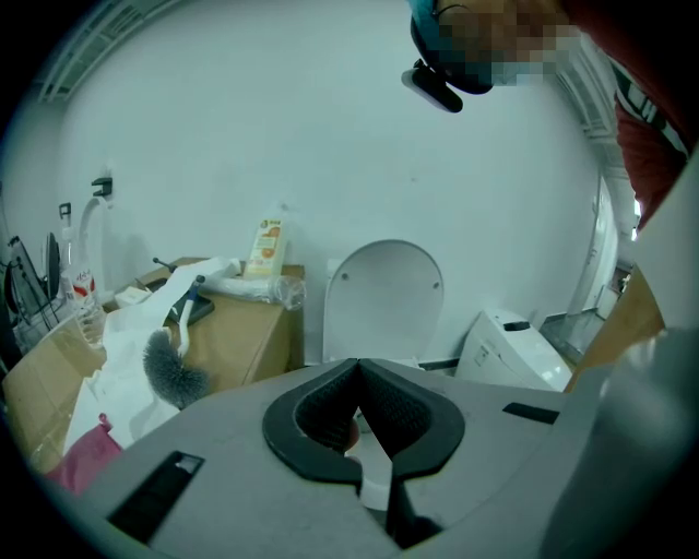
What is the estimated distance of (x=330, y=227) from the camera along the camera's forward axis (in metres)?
0.596

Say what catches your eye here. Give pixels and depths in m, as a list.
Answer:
- upright lid (383, 295): 0.459 m

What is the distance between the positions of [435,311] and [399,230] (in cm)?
33.8

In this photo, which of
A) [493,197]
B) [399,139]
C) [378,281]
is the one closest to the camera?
[378,281]

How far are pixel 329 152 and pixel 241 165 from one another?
325 mm

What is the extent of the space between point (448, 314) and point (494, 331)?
253 mm

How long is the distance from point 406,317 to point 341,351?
0.766 ft

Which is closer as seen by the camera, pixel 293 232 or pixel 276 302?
pixel 276 302

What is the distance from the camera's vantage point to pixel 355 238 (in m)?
0.622

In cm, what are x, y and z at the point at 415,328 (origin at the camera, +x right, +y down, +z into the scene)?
(20.6, 16.1, 50.6)

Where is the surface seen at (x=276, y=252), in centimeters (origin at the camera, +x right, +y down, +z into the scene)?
(-22.1, -7.6, 45.6)

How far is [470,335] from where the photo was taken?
806 mm

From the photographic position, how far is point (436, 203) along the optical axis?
0.610 meters

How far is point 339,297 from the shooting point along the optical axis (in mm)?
443

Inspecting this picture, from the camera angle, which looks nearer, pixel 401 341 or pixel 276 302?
pixel 276 302

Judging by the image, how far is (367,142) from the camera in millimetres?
499

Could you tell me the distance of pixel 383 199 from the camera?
582 mm

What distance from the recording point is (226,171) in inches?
18.25
